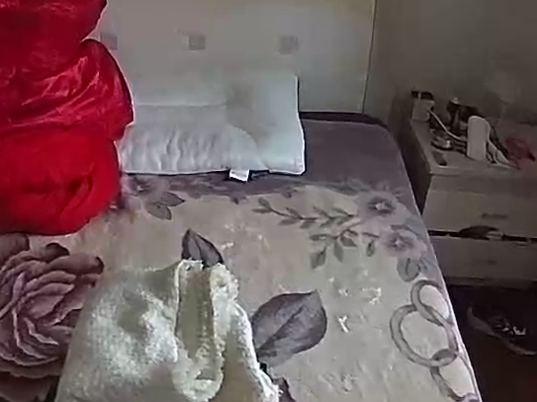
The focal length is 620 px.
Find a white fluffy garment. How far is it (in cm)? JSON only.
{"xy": [159, 348], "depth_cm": 91.9}
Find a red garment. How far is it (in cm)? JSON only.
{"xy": [0, 116], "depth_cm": 123.7}
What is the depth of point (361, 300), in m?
1.326
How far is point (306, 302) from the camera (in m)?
1.313
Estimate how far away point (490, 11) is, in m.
1.798
